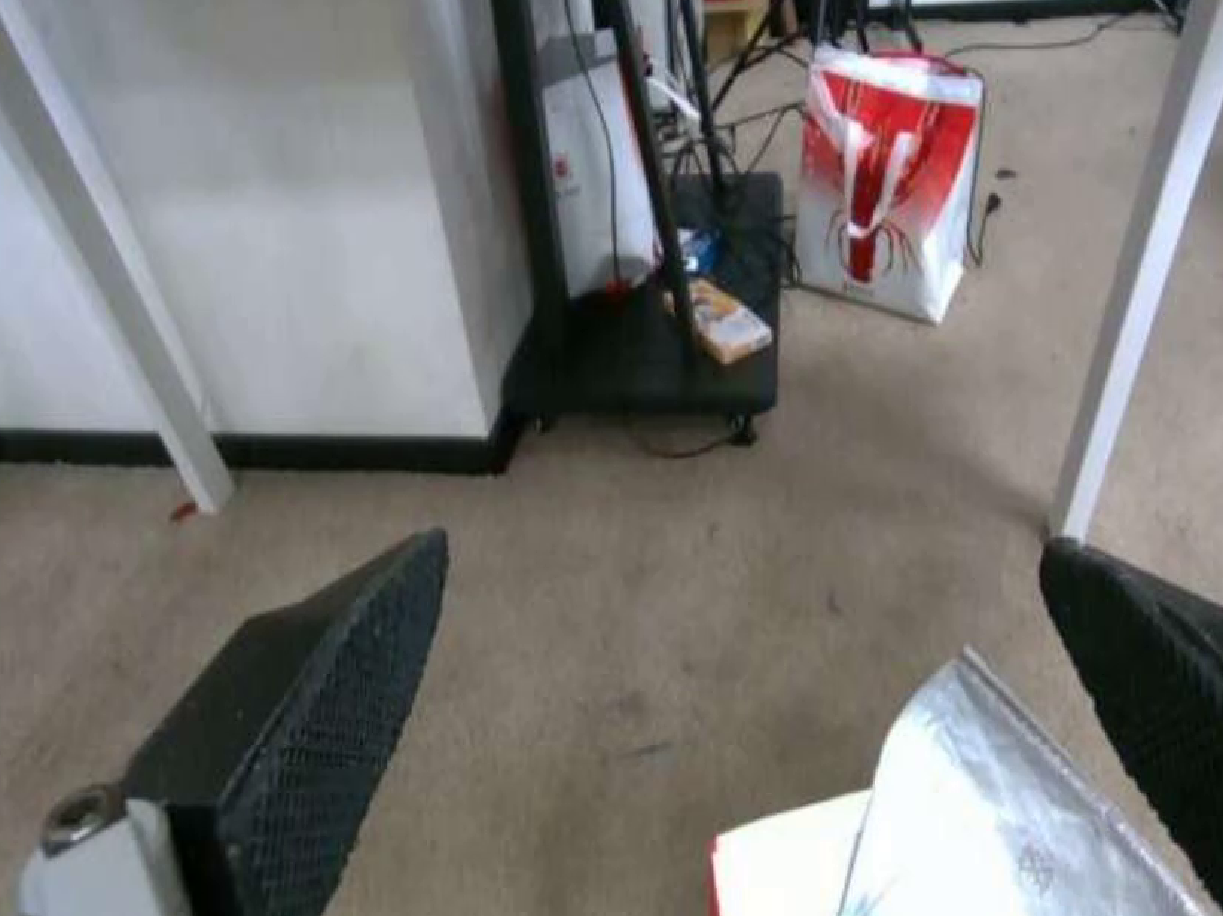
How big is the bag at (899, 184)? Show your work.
Physical size ≈ 28.5 cm
Edge pixels: (800, 175), (972, 192)
Size in the image = √((972 - 800)² + (192 - 175)²) = 173 px
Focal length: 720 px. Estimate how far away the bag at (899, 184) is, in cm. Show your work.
Depth = focal length × physical size / size in the image = 720 × 28.5 / 173 = 118.6 cm
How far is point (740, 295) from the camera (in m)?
1.170
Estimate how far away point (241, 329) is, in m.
0.993
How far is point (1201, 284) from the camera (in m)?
1.290
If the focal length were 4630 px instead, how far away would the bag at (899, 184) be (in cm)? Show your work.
Depth = focal length × physical size / size in the image = 4630 × 28.5 / 173 = 762.7 cm
